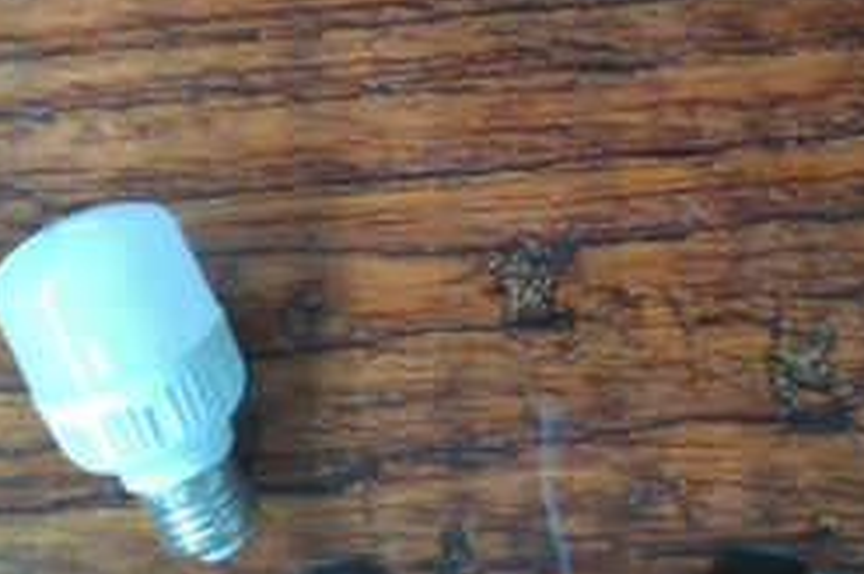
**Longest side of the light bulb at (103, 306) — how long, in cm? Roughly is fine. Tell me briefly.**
About 10 cm.

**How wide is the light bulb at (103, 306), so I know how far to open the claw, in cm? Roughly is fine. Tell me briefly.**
Close to 5 cm.

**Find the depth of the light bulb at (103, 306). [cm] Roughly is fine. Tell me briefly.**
The camera is 38 cm from the light bulb at (103, 306).

